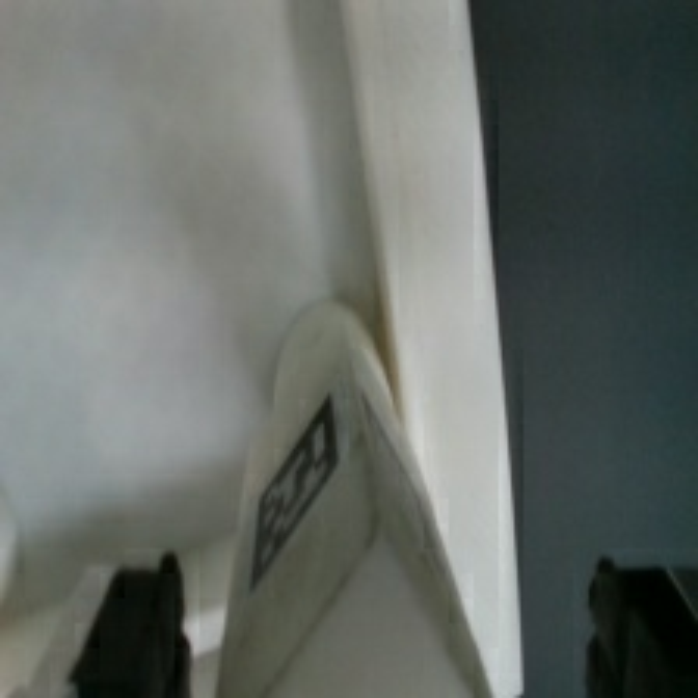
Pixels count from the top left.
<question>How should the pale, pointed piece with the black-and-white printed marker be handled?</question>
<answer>Hold it by its plain areas so the printed marker stays clean and uncovered.</answer>
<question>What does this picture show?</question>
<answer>A close-up of a pale, round-tipped piece with a black-and-white marker beside a long white edge, with a light grey area on the left, a dark one on the right, and black gripper tips in the lower corners.</answer>
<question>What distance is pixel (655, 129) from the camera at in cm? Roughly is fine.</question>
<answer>15 centimeters.</answer>
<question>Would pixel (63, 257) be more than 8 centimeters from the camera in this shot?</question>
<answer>Yes.</answer>
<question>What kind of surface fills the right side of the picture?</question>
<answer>A plain, dark blue-grey surface</answer>
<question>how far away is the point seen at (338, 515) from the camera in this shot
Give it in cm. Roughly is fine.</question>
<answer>7 centimeters.</answer>
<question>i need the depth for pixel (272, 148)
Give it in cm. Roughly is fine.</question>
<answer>14 centimeters.</answer>
